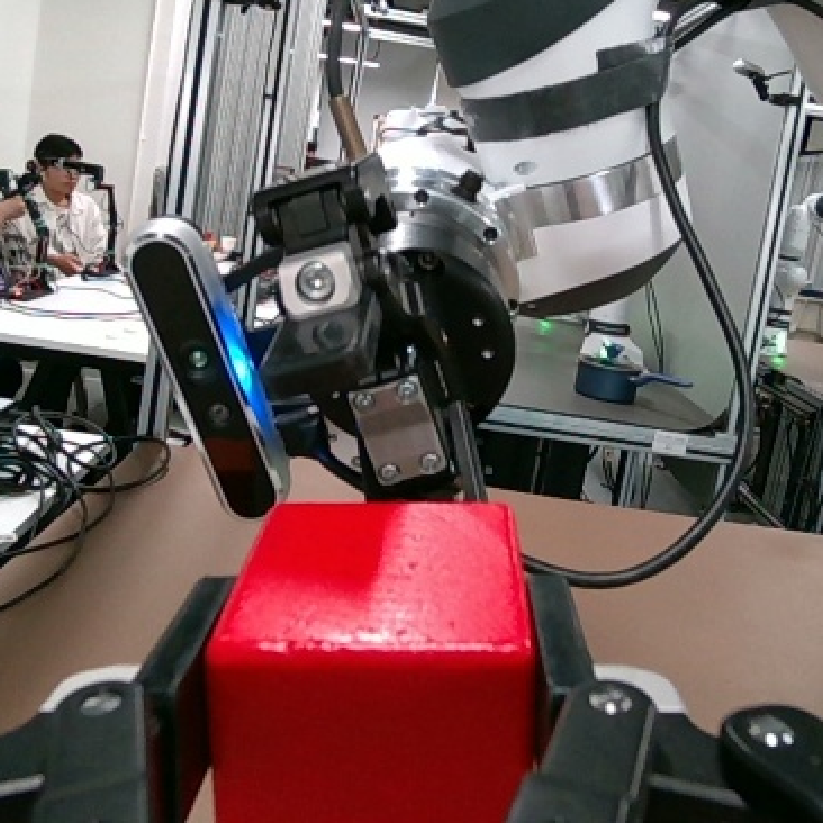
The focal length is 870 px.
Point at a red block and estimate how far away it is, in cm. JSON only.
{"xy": [372, 659], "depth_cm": 12.1}
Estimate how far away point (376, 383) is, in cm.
31.3
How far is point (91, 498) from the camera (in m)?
1.12
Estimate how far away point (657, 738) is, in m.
0.11
